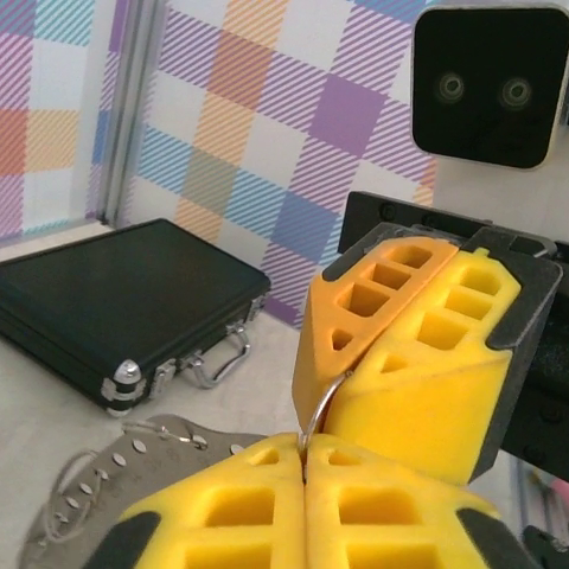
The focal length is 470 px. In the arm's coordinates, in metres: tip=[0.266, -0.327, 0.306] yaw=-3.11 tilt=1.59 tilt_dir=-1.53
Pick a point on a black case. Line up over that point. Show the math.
Black case: at (122, 308)
Going straight down, the gripper lands at: (305, 462)
Gap right in the image ~ -0.125 m
Gap up in the image ~ 0.359 m
Image right, in the arm's axes = (cos(yaw), sin(yaw)) = (cos(-3.11), sin(-3.11)) = (-1.000, -0.032)
Image up, in the arm's axes = (-sin(yaw), cos(yaw)) = (0.032, -1.000)
Move = gap right * image right + gap up * image up = -0.125 * (-1.000, -0.032) + 0.359 * (0.032, -1.000) = (0.136, -0.355) m
Goal = tip + move = (0.266, -0.327) + (0.136, -0.355) = (0.402, -0.682) m
Distance to move = sqrt(0.136**2 + (-0.355)**2) = 0.380 m
Lined up to begin with (within 0.02 m)? 0.380 >= 0.02, so no
